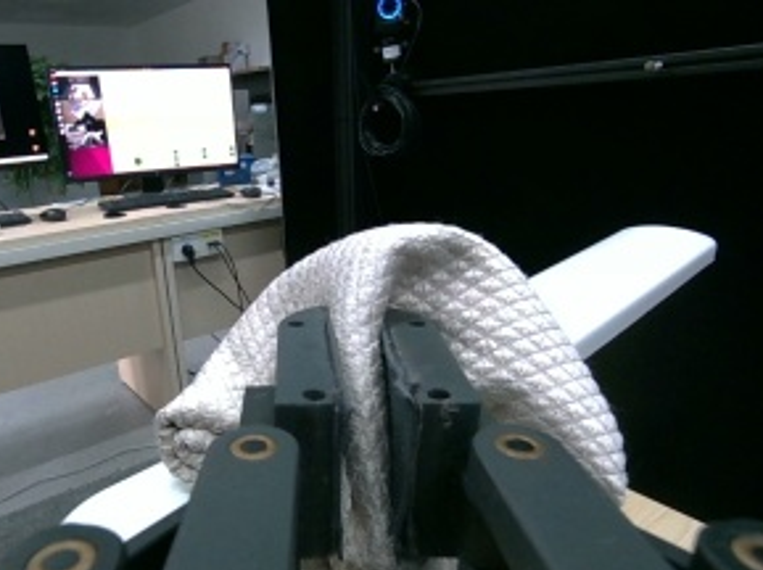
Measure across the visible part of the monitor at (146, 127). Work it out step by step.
Actual span ~ 58.5 cm
Edge pixels: (56, 127), (233, 127)
Span in the image = 233 - 56 = 177 px
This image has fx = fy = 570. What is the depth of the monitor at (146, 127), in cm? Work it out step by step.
Depth = focal length * actual span / span in the image = 570 * 58.5 / 177 = 188.4 cm
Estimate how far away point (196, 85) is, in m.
1.951
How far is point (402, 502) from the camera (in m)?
0.084
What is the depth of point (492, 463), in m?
0.067
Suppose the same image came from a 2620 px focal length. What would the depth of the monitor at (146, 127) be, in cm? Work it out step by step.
Depth = focal length * actual span / span in the image = 2620 * 58.5 / 177 = 865.9 cm
